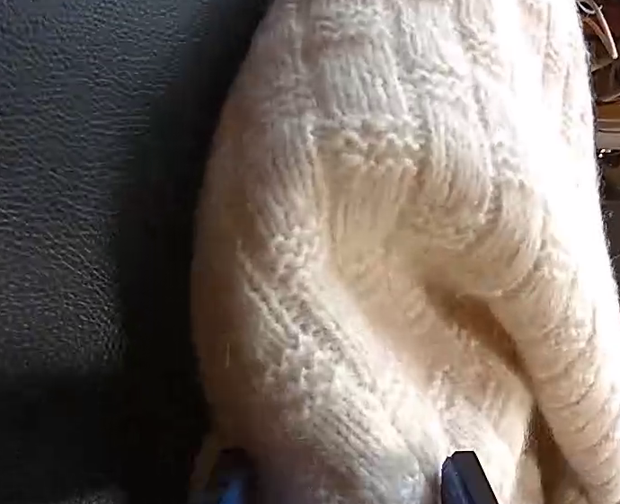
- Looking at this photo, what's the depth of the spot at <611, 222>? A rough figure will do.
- 86 inches
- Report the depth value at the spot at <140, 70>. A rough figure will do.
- 5 inches
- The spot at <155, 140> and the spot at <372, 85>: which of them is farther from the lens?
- The spot at <155, 140>
